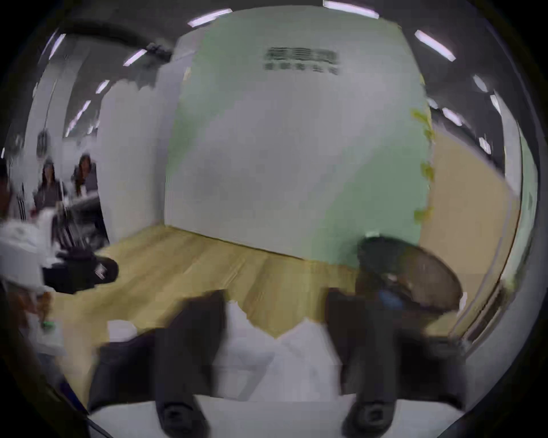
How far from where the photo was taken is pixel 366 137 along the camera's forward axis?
0.472 meters

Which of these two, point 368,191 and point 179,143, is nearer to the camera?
point 368,191

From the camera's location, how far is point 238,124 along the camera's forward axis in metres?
0.541

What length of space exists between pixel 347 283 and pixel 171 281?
554 mm

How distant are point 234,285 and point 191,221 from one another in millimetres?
387

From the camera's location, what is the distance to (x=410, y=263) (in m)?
0.456

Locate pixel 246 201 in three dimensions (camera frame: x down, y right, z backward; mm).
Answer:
(-68, -104, -597)

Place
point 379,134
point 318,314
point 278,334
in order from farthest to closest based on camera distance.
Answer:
point 379,134
point 318,314
point 278,334

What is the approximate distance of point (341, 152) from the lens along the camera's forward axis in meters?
0.502

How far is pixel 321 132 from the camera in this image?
49.9cm

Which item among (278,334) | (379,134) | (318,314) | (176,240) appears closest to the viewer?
(278,334)

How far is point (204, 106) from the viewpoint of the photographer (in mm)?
544

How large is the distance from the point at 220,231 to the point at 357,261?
0.561 metres

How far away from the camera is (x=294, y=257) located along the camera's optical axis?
608mm

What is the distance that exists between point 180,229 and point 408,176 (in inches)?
39.26

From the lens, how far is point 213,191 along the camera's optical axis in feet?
2.007

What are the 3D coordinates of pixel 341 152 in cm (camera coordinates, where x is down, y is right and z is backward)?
(-23.3, 23.3, -50.1)

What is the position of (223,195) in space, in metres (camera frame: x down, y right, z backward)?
(-0.092, -0.198, -0.609)

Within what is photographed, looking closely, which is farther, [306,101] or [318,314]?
[306,101]

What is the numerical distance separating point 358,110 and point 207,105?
606 millimetres

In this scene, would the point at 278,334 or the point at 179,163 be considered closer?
the point at 278,334

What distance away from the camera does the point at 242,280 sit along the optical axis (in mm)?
451

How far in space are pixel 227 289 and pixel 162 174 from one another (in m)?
0.634
